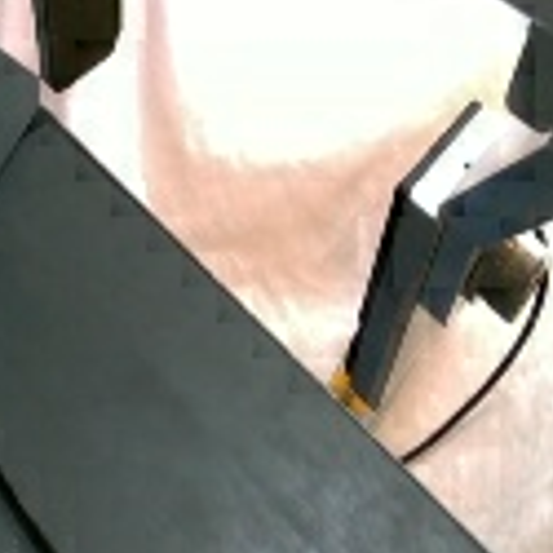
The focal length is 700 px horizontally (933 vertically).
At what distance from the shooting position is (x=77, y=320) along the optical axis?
0.495m

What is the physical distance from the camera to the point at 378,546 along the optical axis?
1.422ft

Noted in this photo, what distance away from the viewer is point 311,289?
2.016 ft

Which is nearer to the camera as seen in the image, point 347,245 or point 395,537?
point 395,537

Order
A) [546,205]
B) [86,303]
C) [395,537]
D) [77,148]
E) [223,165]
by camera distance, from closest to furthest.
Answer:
1. [546,205]
2. [395,537]
3. [86,303]
4. [77,148]
5. [223,165]

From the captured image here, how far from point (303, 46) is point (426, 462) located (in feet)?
0.961

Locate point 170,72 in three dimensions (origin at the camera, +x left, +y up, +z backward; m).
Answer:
(0.106, 0.151, -0.689)

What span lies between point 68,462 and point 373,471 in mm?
199

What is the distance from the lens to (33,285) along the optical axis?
0.509 m

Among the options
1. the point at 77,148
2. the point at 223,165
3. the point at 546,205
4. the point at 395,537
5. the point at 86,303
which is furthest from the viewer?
the point at 223,165

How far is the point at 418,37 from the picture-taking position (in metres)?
0.612

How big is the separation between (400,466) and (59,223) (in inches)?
11.68

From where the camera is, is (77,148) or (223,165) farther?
(223,165)

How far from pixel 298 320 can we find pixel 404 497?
0.603ft

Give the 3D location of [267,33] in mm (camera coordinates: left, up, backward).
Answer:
(10, 169, -659)

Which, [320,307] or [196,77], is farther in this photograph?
[196,77]

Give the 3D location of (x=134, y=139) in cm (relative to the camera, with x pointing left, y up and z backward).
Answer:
(14.3, 10.4, -69.2)

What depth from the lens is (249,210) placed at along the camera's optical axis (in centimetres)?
64.0

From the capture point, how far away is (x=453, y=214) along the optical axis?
0.112 m

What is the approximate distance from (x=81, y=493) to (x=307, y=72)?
35.4cm

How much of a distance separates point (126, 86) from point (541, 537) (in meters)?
0.487

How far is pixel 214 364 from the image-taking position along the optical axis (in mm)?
491

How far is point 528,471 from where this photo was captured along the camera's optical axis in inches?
19.21
